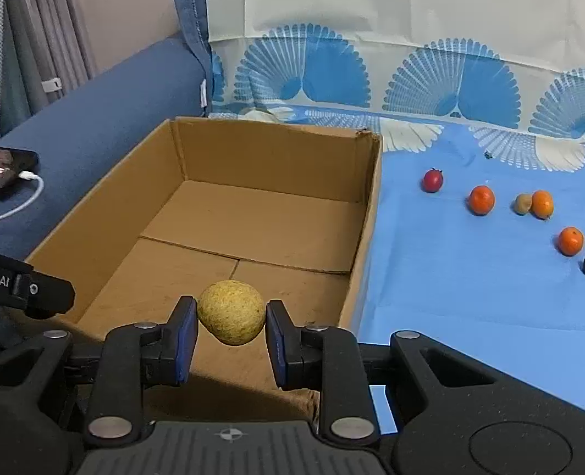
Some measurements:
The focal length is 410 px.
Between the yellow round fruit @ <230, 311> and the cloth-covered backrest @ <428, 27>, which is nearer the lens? the yellow round fruit
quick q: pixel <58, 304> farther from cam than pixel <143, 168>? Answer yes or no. no
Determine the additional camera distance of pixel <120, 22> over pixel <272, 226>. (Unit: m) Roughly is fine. about 0.45 metres
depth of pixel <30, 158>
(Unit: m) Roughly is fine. about 0.38 metres
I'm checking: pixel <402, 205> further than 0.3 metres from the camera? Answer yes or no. yes
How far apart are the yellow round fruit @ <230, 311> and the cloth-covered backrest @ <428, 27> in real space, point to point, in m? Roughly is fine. about 0.70 metres
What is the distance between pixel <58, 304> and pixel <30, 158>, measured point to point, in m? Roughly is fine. about 0.28 metres
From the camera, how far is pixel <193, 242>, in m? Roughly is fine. about 0.49 metres
